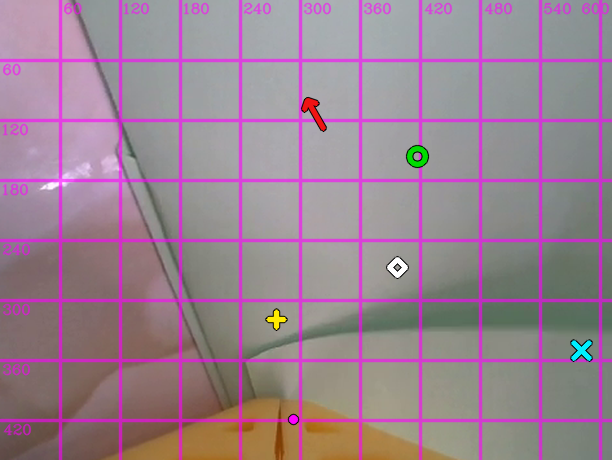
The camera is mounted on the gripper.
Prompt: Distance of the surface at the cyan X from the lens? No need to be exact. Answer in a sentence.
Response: I'd estimate 10 centimetres.

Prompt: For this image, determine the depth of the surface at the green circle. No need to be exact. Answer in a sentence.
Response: It's about 10 centimetres away.

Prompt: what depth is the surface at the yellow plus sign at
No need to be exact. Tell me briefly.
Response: 10 centimetres from the camera.

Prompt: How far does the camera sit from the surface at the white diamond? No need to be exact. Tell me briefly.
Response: Roughly 10 centimetres.

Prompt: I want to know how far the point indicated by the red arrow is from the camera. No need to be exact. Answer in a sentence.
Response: The depth is 9 centimetres.

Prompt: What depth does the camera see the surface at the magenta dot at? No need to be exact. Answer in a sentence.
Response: It's 8 centimetres away.

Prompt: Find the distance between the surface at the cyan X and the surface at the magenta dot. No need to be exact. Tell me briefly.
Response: Just about 6 centimetres.

